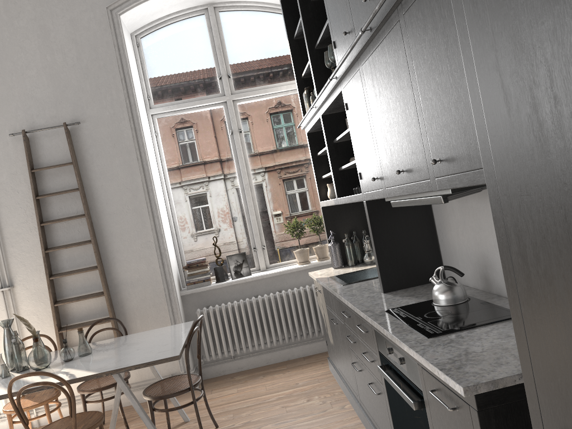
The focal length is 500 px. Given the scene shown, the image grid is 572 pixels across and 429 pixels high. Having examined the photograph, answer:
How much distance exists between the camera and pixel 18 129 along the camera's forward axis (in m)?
4.73

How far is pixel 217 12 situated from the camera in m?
5.40

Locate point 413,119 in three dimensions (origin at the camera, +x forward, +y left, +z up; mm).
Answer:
(2041, -524, 408)

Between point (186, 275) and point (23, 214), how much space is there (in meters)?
1.70

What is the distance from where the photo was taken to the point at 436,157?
1888 millimetres

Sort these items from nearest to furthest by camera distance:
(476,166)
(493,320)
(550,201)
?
(550,201)
(476,166)
(493,320)

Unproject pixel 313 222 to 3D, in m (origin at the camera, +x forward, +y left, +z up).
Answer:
(5.38, -0.30, -0.04)

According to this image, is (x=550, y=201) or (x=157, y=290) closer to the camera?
(x=550, y=201)

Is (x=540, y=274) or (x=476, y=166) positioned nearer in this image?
(x=540, y=274)

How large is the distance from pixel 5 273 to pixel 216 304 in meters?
2.02

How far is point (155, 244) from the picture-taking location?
4.81 meters

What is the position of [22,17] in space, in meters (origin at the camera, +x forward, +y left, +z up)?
(4.73, 2.52, 1.92)

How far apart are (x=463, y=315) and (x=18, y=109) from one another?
4.44 m

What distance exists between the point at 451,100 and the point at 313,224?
3.72m

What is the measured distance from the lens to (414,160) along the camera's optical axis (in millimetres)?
2117

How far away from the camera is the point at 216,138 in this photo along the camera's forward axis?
5.42 m

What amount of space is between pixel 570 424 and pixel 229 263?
14.4ft

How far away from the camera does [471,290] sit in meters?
2.68

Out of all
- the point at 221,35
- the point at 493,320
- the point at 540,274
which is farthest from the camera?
the point at 221,35

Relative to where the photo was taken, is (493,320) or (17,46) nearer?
(493,320)

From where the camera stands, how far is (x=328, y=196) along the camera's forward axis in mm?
4502

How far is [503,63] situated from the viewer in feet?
3.29

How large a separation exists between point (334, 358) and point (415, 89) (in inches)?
115
